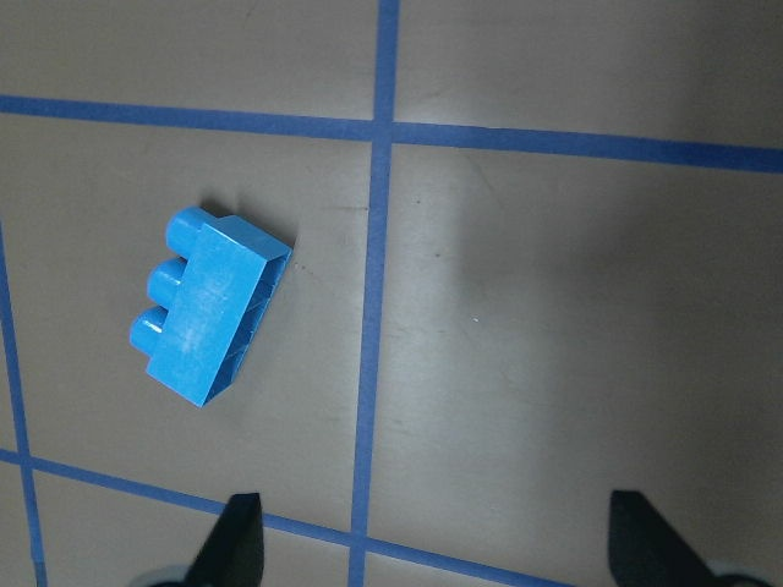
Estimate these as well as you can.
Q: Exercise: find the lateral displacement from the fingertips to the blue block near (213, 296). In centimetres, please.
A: 10.4cm to the left to line up with the blue block near (213, 296).
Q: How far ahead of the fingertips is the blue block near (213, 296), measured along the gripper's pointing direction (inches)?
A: 5.1in from the fingertips.
